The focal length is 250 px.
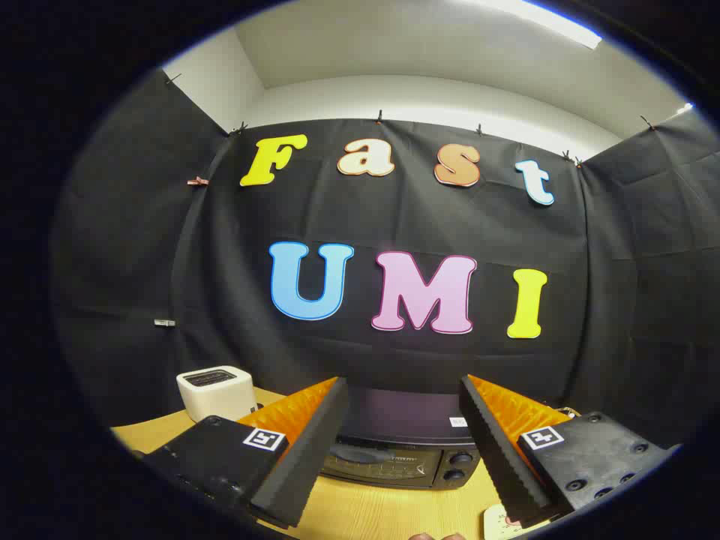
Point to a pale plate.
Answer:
[497, 525]

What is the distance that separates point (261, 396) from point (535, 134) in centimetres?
211.0

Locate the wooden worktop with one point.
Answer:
(367, 514)

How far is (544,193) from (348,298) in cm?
108.1

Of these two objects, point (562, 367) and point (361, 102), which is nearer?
point (562, 367)

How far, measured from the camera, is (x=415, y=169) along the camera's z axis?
3.175 feet

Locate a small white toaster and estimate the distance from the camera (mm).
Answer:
[216,390], 447 mm

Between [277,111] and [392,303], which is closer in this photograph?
[392,303]

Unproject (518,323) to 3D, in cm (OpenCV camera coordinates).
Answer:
(59.9, 23.6, 77.8)

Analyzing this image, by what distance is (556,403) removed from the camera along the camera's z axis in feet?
2.187

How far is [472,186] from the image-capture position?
936mm

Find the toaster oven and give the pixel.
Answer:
[403, 450]

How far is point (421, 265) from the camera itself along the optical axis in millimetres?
872

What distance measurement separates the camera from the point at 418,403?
43.2 centimetres

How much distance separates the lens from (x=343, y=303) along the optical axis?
2.836 feet

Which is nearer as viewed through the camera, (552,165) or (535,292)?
(535,292)

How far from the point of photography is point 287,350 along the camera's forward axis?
0.836 metres

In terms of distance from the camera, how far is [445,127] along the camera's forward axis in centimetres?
103.3

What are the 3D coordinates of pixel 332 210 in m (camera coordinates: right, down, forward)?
(-0.115, -0.270, 0.951)

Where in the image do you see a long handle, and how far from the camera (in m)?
(362, 454), 0.398 m

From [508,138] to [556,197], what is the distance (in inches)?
19.50

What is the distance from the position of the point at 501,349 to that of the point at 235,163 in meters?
1.594
